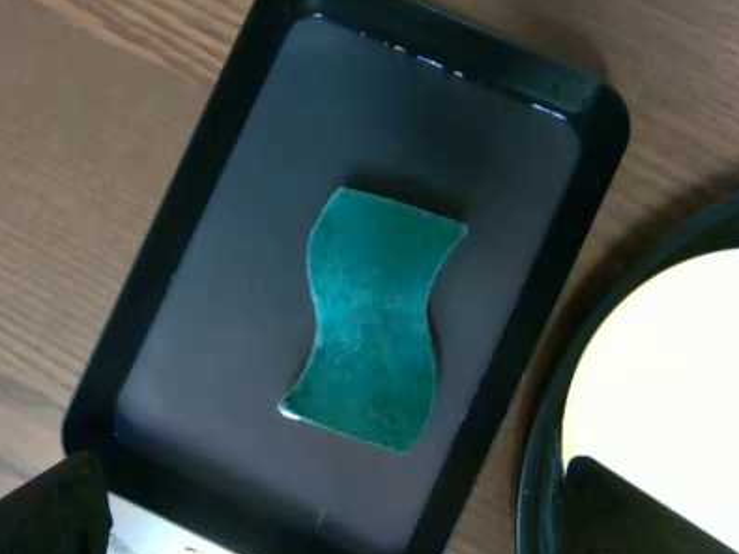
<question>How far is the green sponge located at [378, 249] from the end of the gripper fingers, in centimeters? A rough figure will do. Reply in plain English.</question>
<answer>Distance from the fingertips to the green sponge located at [378, 249]: 20 centimeters.</answer>
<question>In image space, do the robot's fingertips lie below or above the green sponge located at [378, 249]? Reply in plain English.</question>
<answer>In the photo, the robot's fingertips are below the green sponge located at [378, 249].</answer>
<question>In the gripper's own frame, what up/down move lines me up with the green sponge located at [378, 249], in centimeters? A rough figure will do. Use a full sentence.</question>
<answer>It's 5 centimeters down in the gripper's frame.</answer>
